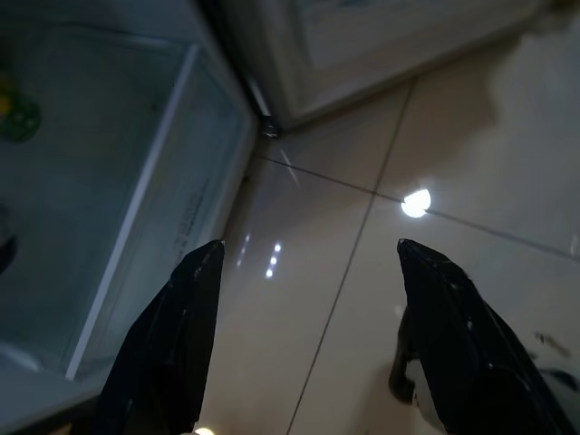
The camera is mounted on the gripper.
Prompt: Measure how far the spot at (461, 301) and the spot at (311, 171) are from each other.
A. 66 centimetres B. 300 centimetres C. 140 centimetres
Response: A

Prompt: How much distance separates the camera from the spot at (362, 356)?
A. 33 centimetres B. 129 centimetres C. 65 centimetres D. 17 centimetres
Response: C

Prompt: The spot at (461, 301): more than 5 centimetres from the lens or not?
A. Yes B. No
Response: A

